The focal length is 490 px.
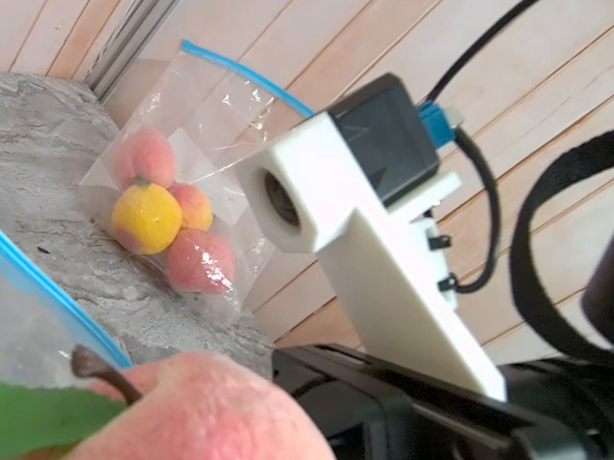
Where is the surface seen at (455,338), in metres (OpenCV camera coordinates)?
(0.035, 0.026, 0.141)

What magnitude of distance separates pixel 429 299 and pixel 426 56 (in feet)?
1.694

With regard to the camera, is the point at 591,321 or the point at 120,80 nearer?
the point at 591,321

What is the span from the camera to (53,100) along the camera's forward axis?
0.554m

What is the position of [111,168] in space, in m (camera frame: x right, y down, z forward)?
(-0.206, -0.061, 0.481)

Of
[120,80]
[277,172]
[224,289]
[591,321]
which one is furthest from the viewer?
[120,80]

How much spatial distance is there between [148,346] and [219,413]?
0.401 meters

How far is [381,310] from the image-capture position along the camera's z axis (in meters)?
0.154

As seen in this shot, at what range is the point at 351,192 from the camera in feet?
0.443

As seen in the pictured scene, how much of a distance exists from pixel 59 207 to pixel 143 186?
0.090m

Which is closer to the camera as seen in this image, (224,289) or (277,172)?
(277,172)

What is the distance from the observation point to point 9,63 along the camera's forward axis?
0.511 meters

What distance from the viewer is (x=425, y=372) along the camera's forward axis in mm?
156

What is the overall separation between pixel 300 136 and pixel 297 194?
0.015m

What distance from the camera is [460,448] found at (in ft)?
0.435

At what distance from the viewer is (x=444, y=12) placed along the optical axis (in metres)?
0.595

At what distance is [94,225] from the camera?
0.485m

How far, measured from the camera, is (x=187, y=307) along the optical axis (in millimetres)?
541

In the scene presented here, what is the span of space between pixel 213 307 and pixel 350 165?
16.99 inches

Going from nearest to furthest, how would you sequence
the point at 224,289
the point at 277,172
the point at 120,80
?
the point at 277,172 → the point at 224,289 → the point at 120,80

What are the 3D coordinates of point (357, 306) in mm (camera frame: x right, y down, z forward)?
(13, 22, 161)

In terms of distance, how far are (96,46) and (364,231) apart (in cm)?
61.6
